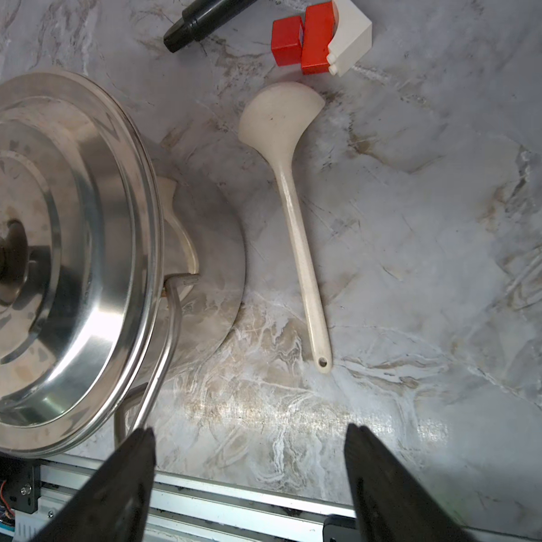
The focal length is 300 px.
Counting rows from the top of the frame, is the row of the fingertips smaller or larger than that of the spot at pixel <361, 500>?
smaller
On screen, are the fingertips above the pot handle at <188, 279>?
nope
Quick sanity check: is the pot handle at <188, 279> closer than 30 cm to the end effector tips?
yep
